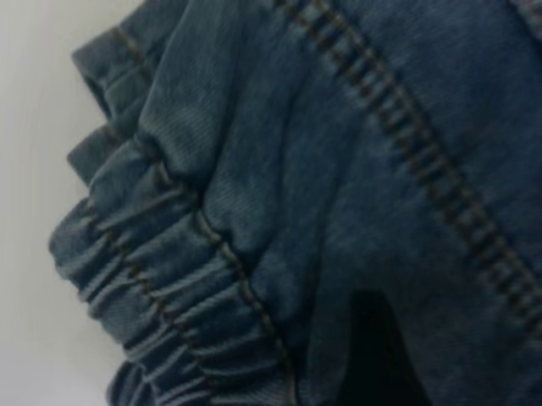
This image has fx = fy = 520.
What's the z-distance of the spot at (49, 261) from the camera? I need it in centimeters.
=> 19.9 cm.
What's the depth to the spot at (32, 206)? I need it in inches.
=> 7.9 in.
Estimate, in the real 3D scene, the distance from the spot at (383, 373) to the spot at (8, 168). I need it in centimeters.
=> 17.2 cm.
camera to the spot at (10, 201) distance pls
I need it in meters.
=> 0.203 m.
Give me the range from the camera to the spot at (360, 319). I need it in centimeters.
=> 11.1 cm.
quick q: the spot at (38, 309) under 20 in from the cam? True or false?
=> True.
